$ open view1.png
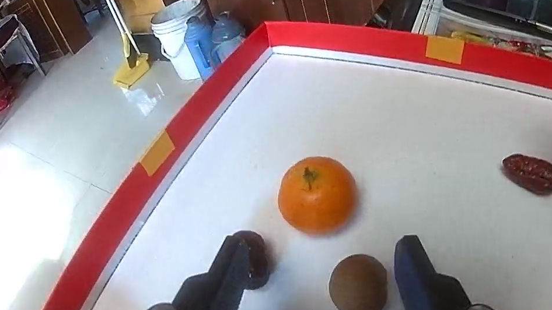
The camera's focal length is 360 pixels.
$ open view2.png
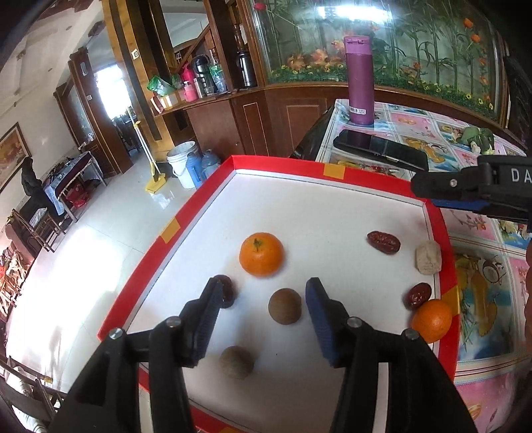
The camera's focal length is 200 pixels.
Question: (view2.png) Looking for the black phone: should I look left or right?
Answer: right

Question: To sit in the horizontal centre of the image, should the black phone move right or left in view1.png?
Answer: left

